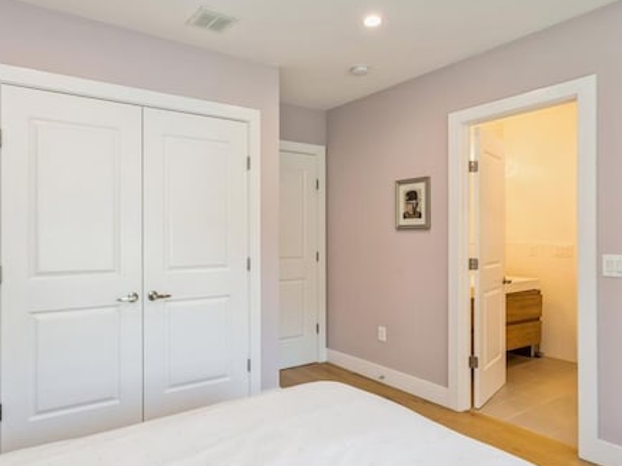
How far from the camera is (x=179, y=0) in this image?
221 centimetres

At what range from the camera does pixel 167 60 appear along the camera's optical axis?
2.63 m

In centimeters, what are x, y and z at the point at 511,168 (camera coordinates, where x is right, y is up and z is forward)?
(226, 73, 504)

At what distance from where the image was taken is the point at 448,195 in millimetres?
3205

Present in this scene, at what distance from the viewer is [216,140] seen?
9.28 ft

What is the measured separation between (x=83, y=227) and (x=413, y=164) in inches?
97.0

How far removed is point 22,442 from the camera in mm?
2102

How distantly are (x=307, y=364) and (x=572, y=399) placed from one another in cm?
216

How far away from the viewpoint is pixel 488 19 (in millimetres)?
2548

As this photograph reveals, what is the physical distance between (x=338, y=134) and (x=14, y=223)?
289 cm

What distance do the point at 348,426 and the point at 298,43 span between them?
2.32 meters

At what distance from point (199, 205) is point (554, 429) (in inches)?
107

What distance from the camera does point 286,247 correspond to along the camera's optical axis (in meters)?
4.05

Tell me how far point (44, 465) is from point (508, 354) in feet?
15.2

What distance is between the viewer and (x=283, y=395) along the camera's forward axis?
5.62 ft

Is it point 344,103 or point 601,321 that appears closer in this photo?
point 601,321

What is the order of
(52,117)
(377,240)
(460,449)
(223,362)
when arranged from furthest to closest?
(377,240), (223,362), (52,117), (460,449)

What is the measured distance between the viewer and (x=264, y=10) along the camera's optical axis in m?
2.35

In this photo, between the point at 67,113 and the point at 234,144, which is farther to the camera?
the point at 234,144

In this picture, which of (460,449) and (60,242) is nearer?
(460,449)

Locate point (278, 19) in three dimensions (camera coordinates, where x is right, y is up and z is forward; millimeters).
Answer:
(-193, 1229, 2446)

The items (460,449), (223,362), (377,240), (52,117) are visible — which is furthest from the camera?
(377,240)

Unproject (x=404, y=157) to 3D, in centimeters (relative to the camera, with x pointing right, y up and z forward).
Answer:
(75, 62, 355)
